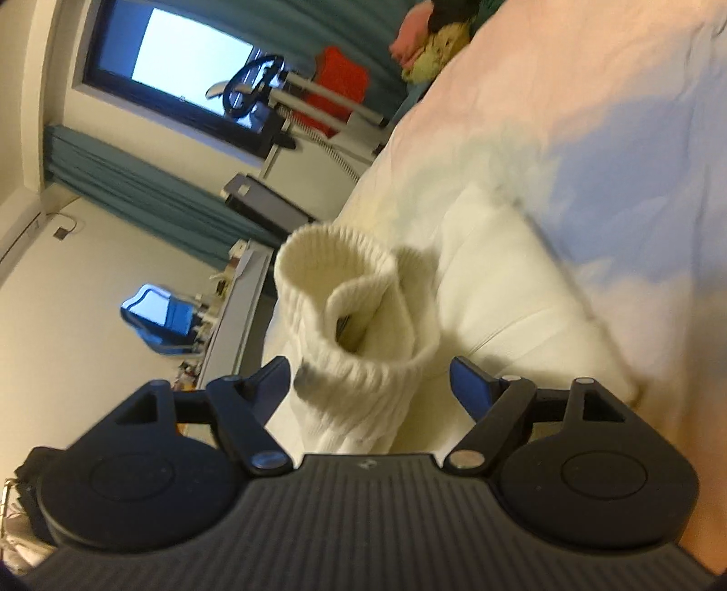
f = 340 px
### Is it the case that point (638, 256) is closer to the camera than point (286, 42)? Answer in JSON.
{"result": true}

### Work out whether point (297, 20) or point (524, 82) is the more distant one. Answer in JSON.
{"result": "point (297, 20)"}

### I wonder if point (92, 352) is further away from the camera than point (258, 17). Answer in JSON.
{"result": true}

